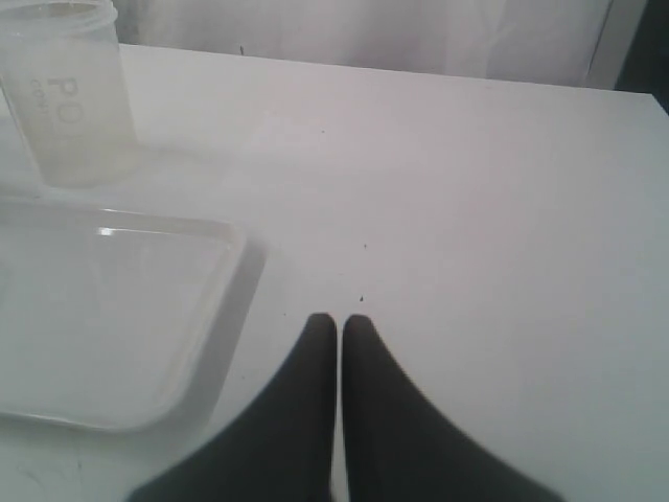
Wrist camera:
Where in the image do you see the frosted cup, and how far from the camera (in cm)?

(73, 94), 41 cm

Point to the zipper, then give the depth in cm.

not in view

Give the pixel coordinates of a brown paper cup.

no brown paper cup visible

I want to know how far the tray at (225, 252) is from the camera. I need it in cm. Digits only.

39

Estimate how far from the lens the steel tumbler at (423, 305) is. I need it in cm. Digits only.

no steel tumbler in this image

